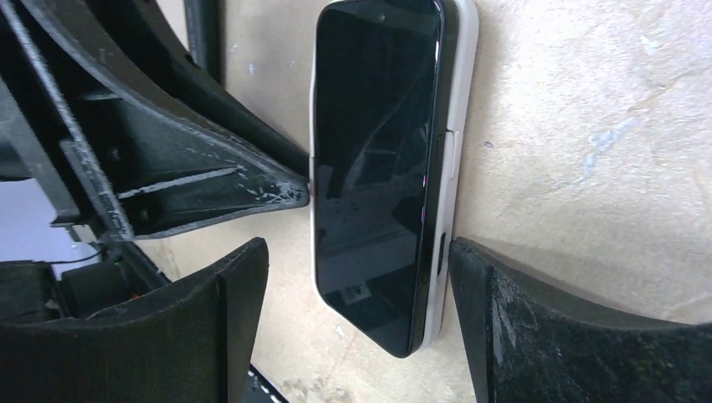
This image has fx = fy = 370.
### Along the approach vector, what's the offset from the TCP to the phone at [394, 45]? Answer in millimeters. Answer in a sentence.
The along-axis distance from the fingertips to the phone at [394, 45] works out to 42 millimetres.

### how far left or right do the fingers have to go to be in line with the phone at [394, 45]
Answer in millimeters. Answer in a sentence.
The TCP must translate sideways to align with the phone at [394, 45], by 13 millimetres right.

